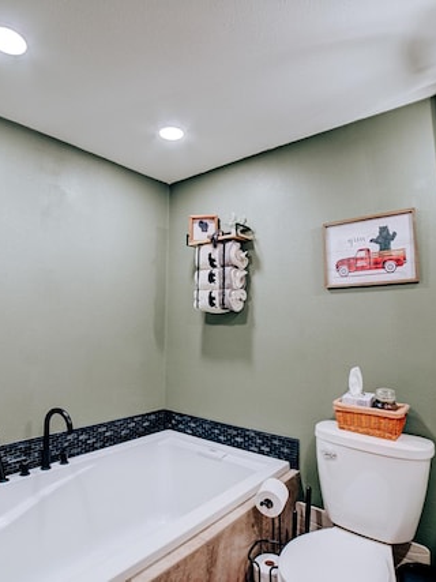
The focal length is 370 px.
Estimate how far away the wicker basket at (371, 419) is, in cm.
169.6
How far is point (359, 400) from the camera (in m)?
1.783
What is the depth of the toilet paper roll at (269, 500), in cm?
175.9
